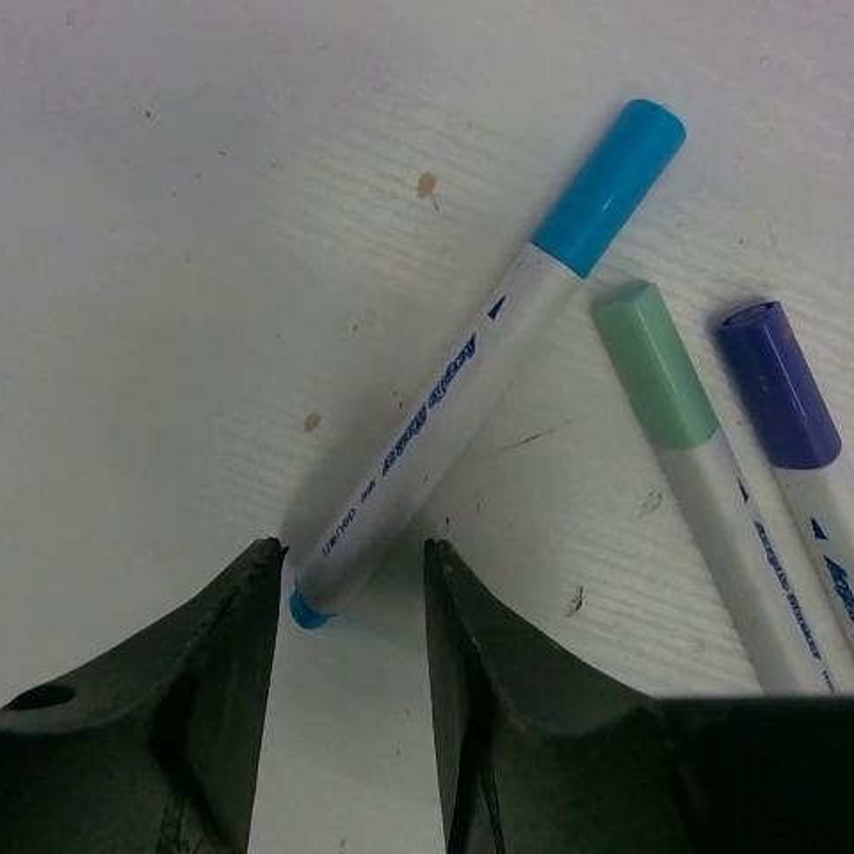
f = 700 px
Before I pick it up, is the green cap seen at [648, 354] wider than 30 mm? Answer yes or no.
Answer:
no
What's the physical length of the green cap seen at [648, 354]? A rough figure will do.
Answer:
31 mm
For my lab report, what is the width of the blue cap seen at [644, 137]? A rough figure will do.
Answer:
12 mm
